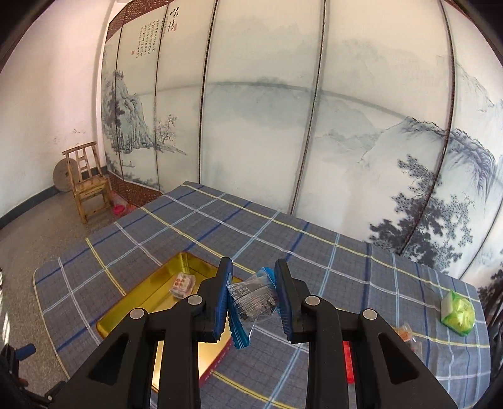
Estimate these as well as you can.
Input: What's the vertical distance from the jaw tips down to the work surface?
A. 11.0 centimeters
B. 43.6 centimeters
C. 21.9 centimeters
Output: C
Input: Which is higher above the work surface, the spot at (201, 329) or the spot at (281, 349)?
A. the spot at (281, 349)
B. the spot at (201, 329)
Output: B
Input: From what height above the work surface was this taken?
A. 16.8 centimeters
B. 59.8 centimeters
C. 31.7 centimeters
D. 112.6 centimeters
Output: C
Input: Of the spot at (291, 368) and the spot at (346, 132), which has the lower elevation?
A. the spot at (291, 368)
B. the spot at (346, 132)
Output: A
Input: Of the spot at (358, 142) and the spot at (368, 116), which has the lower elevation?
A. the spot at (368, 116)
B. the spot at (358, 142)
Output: B
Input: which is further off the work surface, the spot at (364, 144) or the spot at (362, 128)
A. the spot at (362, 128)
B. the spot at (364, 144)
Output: A
